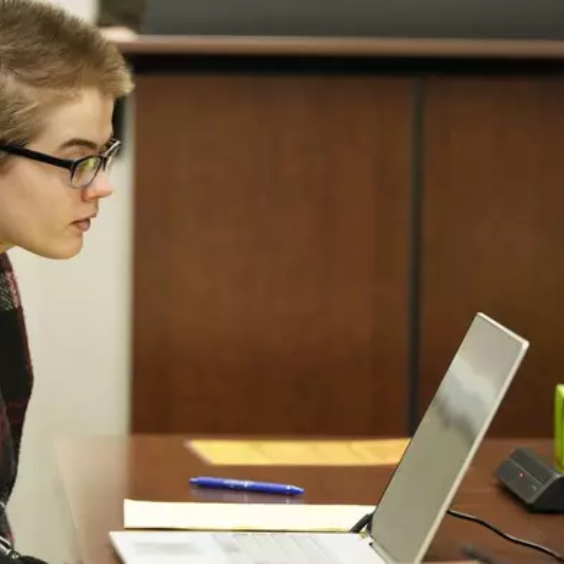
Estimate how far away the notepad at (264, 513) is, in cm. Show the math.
Opposite edges: (123, 513), (359, 518)
Actual span across the view ≈ 24.2 cm
Span in pixels = √((359 − 123)² + (518 − 513)²) = 236 px
Focal length ≈ 3020 px
Distance from the camera = focal length × actual span / span in pixels = 3020 × 24.2 / 236 = 309.7 cm
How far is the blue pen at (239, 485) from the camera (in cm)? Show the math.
Opposite edges: (189, 481), (304, 492)
Actual span across the view ≈ 12.3 cm
Span in pixels = √((304 − 189)² + (492 − 481)²) = 116 px
Distance from the camera = focal length × actual span / span in pixels = 3020 × 12.3 / 116 = 320.2 cm
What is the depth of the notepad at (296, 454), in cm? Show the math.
Opposite edges: (192, 451), (404, 451)
Actual span across the view ≈ 24.1 cm
Span in pixels = 404 − 192 = 212 px
Distance from the camera = focal length × actual span / span in pixels = 3020 × 24.1 / 212 = 343.3 cm
